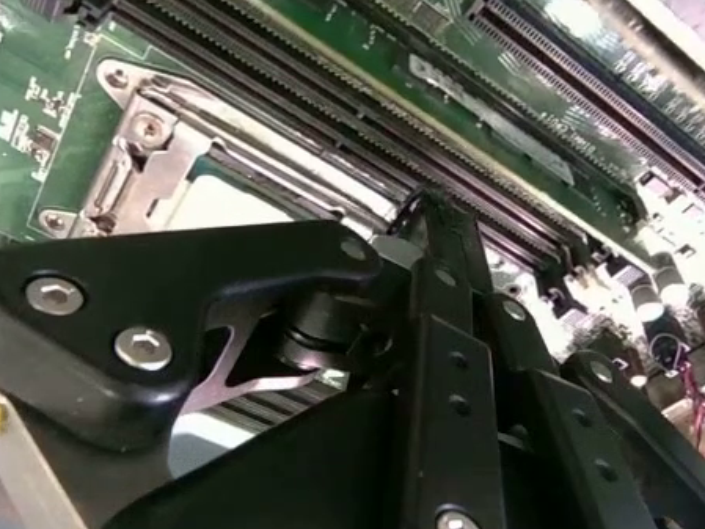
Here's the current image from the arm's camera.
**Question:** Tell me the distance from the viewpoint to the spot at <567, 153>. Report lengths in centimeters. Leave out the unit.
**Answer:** 15.4

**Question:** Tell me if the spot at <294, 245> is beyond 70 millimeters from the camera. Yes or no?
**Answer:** yes

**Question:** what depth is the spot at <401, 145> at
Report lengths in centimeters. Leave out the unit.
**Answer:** 15.8

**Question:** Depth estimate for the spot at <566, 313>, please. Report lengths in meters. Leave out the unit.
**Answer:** 0.172

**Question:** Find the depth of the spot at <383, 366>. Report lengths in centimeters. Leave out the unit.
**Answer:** 10.2

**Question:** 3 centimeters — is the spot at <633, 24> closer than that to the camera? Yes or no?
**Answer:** no

